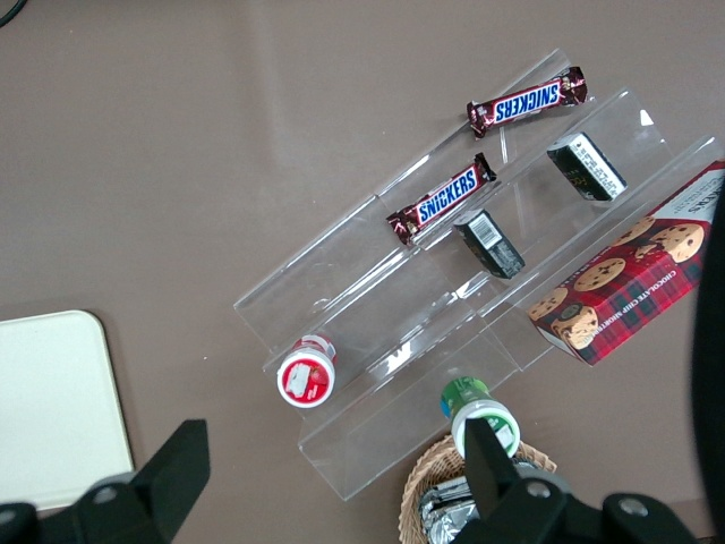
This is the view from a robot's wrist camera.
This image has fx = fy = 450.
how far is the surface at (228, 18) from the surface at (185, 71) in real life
8.3 cm.

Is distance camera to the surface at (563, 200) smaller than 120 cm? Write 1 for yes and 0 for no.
1

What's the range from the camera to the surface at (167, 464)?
11.3 cm.

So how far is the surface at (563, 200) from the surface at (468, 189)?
16.2 cm.

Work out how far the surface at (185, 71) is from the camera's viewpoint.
55.6 cm.

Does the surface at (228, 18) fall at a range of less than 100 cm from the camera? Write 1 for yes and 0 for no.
1

